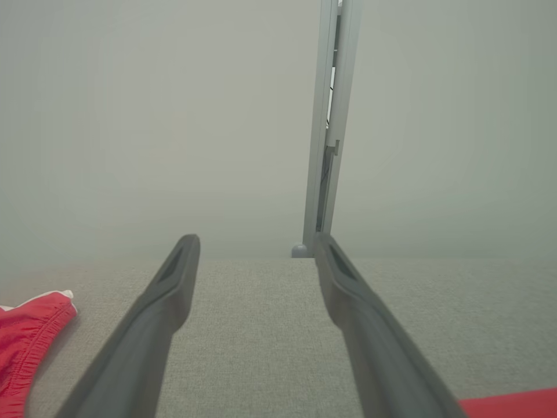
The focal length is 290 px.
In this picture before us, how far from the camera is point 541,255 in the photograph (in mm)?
782

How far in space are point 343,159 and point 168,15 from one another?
46.7 centimetres

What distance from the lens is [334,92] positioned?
1.992 ft

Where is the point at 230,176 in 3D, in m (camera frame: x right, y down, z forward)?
(-0.111, -0.075, 0.660)

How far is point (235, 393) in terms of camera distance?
0.232m

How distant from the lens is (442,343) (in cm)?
28.9

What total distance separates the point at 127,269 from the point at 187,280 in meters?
0.389

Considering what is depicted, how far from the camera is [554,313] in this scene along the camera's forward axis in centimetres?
34.0

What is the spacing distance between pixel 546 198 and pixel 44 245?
1.278 metres

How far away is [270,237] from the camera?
732 millimetres

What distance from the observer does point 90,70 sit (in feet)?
1.808

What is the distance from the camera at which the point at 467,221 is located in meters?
0.738

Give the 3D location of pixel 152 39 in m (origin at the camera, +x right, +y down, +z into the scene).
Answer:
(-0.248, -0.334, 0.537)

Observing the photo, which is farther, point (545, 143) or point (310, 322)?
point (545, 143)

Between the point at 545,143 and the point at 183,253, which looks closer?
the point at 183,253

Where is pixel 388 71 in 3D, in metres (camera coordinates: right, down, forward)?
(0.227, -0.283, 0.593)

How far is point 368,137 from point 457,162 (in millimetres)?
219

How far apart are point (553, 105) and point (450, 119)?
227 mm

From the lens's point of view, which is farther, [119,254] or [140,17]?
[119,254]

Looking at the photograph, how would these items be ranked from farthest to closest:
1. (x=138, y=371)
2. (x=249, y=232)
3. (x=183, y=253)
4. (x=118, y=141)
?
(x=249, y=232)
(x=118, y=141)
(x=183, y=253)
(x=138, y=371)

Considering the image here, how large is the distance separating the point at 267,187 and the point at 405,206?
0.341 m

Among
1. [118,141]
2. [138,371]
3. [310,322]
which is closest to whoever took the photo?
[138,371]

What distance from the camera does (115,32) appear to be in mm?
527
